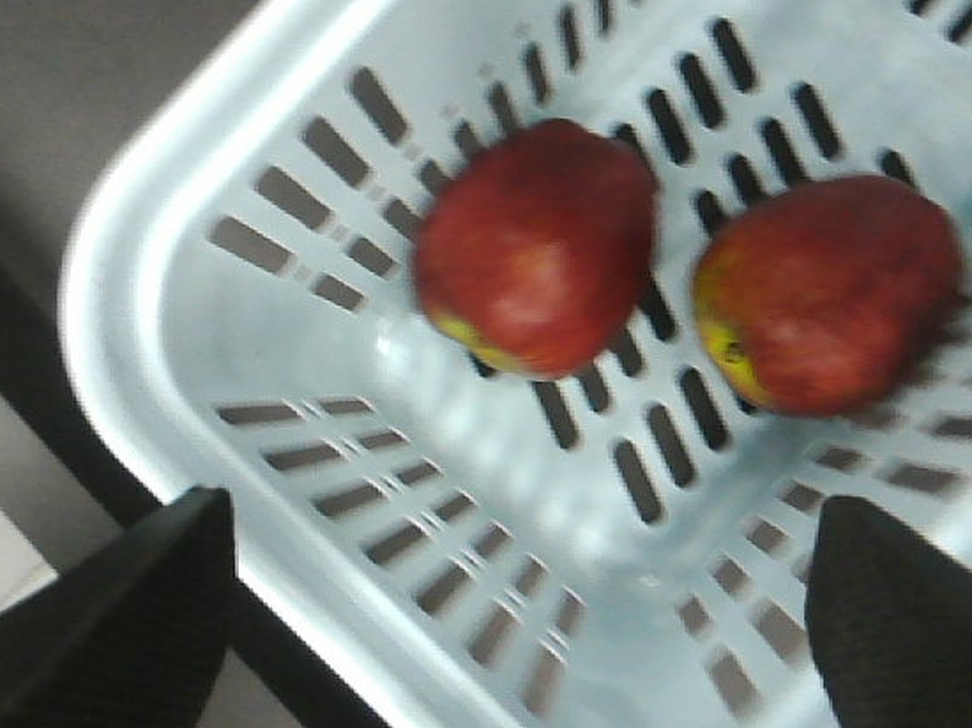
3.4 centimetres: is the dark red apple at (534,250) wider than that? yes
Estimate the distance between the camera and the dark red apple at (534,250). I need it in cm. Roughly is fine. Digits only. 26
